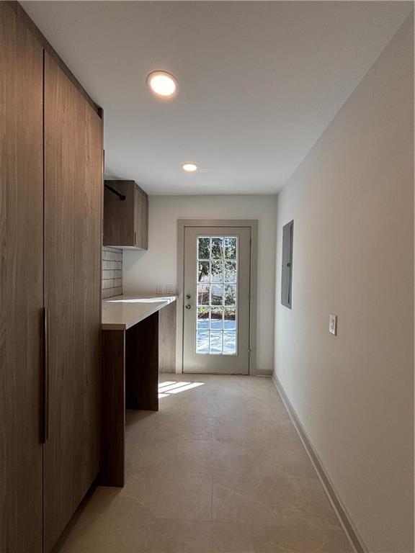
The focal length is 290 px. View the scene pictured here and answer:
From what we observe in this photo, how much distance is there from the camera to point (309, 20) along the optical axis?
1.09m

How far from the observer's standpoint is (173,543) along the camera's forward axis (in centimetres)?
141

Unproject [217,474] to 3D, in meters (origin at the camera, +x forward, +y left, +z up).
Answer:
(1.89, -0.07, -1.27)

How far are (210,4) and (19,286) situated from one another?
3.91ft

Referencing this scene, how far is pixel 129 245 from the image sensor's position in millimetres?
3148

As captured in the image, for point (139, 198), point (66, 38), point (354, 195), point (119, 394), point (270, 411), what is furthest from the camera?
point (139, 198)

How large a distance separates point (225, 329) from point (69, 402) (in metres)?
2.49

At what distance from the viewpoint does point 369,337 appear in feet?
4.27

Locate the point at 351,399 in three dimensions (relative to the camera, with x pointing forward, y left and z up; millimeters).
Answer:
(1467, -720, -615)

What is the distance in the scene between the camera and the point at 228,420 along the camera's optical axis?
258 centimetres

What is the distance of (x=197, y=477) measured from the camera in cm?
186

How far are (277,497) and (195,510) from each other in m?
0.48

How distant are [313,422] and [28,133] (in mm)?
2278

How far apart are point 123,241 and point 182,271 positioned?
876mm

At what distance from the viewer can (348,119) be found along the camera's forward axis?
1.56m

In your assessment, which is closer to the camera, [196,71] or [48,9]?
[48,9]

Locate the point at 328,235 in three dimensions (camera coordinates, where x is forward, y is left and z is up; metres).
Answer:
(1.83, -0.75, 0.25)

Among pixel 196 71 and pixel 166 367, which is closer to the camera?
pixel 196 71

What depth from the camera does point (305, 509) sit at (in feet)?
5.30

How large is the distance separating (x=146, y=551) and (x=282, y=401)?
6.29ft

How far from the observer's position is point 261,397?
3059 millimetres

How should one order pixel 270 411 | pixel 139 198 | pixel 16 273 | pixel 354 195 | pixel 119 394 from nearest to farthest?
pixel 16 273, pixel 354 195, pixel 119 394, pixel 270 411, pixel 139 198

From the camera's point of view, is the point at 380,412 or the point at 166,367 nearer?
the point at 380,412
